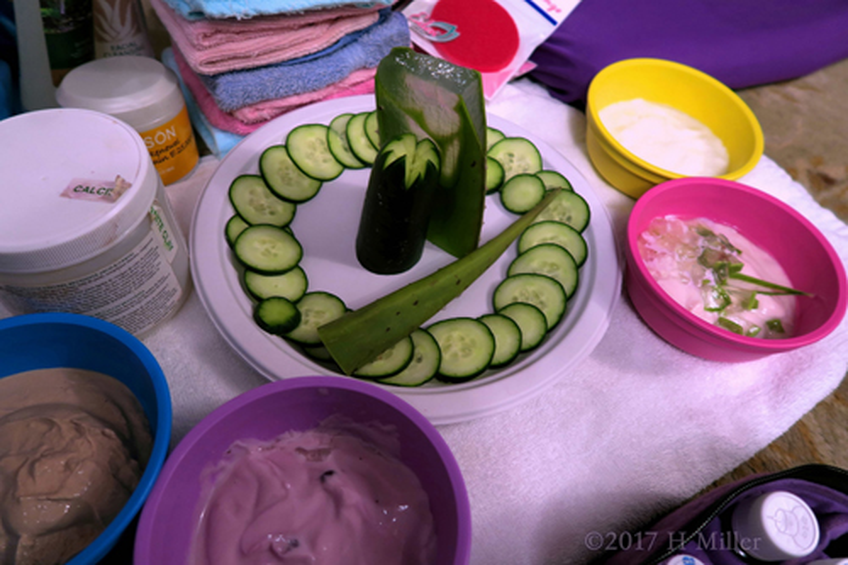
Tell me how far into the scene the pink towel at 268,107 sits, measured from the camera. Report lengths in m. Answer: about 0.440m
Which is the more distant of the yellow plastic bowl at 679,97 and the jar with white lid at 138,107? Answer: the yellow plastic bowl
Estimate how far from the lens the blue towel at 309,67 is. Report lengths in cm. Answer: about 43.5cm
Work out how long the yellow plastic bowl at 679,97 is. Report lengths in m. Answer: about 0.135m
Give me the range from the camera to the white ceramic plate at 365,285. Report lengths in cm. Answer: about 39.6cm
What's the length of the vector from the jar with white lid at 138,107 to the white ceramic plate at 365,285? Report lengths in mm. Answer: about 176mm
